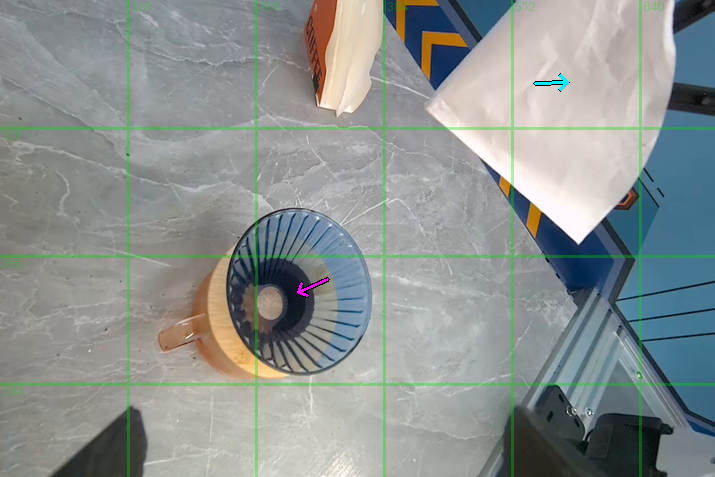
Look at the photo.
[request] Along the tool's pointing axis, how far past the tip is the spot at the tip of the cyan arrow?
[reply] The approach-axis offset between the TCP and the spot at the tip of the cyan arrow is 116 mm.
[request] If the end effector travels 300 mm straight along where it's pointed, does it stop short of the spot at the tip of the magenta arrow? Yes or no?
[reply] No
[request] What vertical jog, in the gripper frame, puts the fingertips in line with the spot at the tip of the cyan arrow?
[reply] In end-effector coordinates, the vertical delta from the gripper's pointing axis to the spot at the tip of the cyan arrow is 63 mm up.
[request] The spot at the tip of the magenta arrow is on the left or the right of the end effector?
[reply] To line up with the spot at the tip of the magenta arrow, the gripper must shift left.
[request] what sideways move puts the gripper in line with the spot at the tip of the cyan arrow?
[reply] The side offset from the fingertips to the spot at the tip of the cyan arrow works out to 113 mm to the right.
